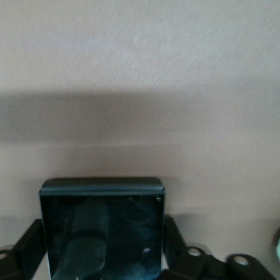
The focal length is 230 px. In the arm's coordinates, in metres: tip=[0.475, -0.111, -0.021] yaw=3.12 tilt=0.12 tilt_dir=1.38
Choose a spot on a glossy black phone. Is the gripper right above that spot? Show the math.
Glossy black phone: pixel (102, 206)
Going straight down, the gripper lands at: (104, 225)
Offset right in the picture ≈ 0.002 m
Offset up in the picture ≈ 0.033 m
Picture right, in the arm's axes = (cos(yaw), sin(yaw)) = (cos(3.12), sin(3.12)) = (-1.000, 0.022)
Picture up, in the arm's axes = (-sin(yaw), cos(yaw)) = (-0.022, -1.000)
Move = offset right × picture right + offset up × picture up = 0.002 × (-1.000, 0.022) + 0.033 × (-0.022, -1.000) = (-0.003, -0.033) m
Target = tip + move = (0.475, -0.111) + (-0.003, -0.033) = (0.472, -0.144) m
Length of the move = √((-0.003)² + (-0.033)²) = 0.033 m
Lined up (within 0.02 m)? 0.033 ≥ 0.02, so no
